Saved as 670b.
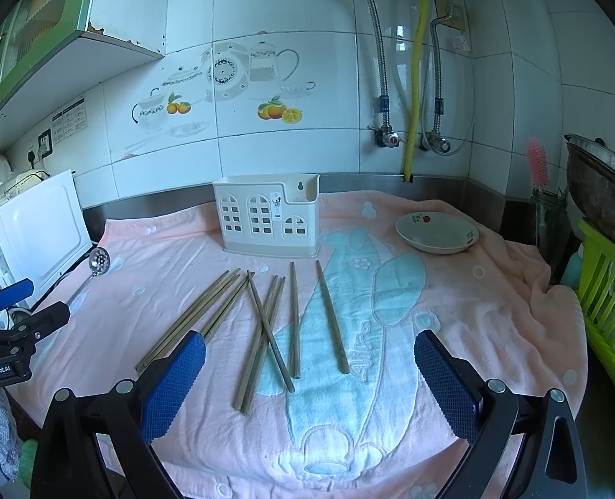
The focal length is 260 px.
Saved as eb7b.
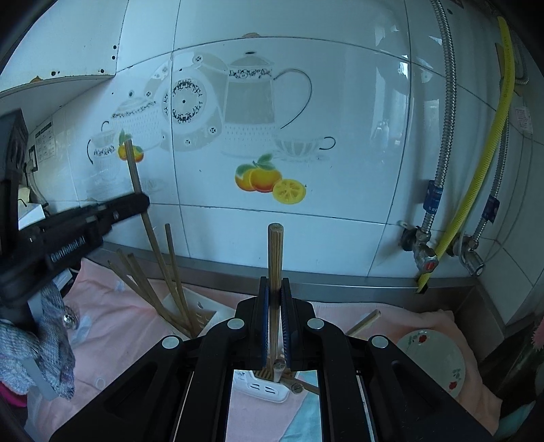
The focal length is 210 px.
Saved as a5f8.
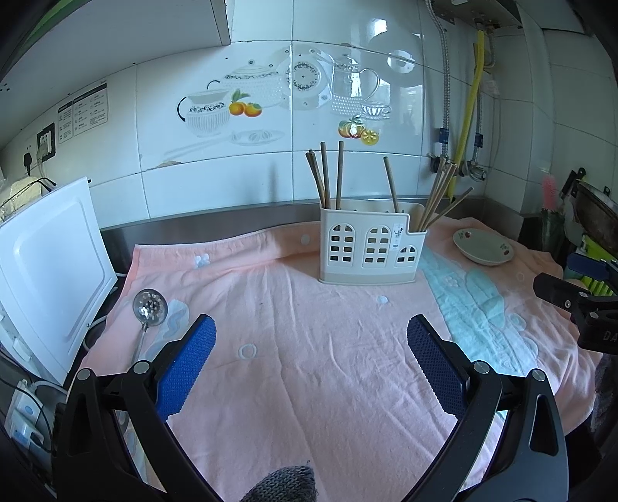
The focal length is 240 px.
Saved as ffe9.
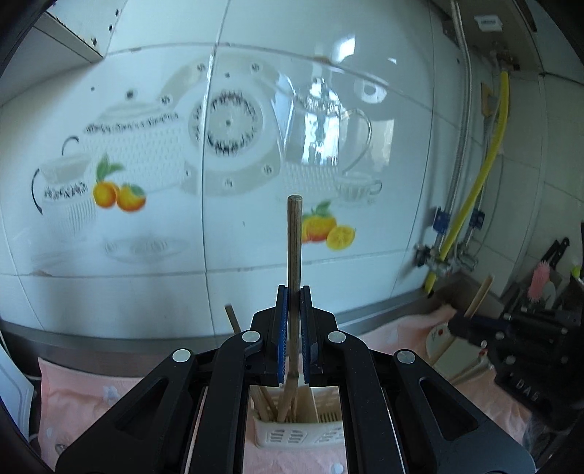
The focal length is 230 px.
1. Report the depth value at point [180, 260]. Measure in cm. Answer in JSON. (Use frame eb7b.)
{"estimate_cm": 37.0}
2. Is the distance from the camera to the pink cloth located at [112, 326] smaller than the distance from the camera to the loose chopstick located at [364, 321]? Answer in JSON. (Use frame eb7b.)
{"estimate": false}
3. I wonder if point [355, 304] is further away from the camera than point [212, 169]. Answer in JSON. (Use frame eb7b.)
{"estimate": true}
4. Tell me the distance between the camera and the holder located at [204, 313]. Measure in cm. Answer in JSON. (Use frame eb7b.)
{"estimate_cm": 27.1}
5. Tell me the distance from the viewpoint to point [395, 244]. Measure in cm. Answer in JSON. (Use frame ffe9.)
{"estimate_cm": 35.1}
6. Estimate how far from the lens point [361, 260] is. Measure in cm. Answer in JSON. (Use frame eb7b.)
{"estimate_cm": 32.9}
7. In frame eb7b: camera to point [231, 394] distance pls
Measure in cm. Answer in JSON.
{"estimate_cm": 25.4}
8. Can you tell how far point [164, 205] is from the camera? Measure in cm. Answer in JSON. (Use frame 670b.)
{"estimate_cm": 57.9}
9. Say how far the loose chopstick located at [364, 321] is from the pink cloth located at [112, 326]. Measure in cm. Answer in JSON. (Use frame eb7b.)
{"estimate_cm": 46.6}
